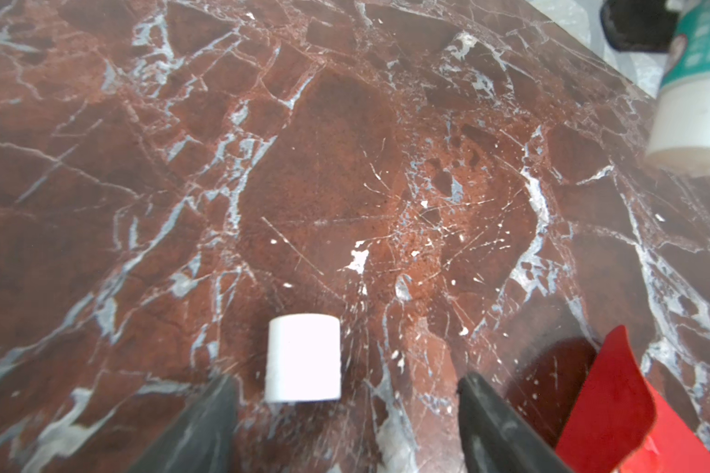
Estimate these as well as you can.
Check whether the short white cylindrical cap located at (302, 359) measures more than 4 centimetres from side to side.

No.

